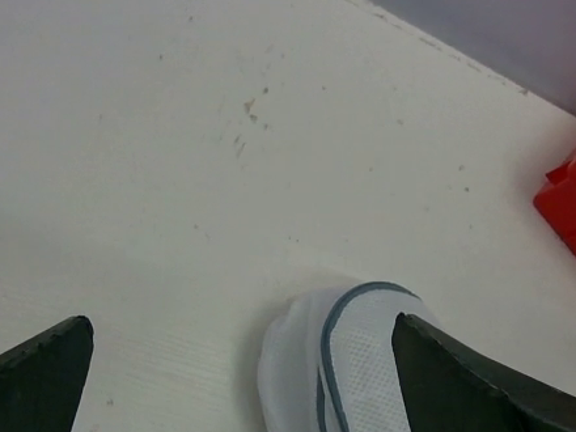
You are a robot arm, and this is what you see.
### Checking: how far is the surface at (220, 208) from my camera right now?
0.44 meters

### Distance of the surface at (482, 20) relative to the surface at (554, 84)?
0.16 meters

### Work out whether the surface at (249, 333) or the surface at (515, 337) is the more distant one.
The surface at (515, 337)

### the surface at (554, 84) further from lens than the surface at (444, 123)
Yes

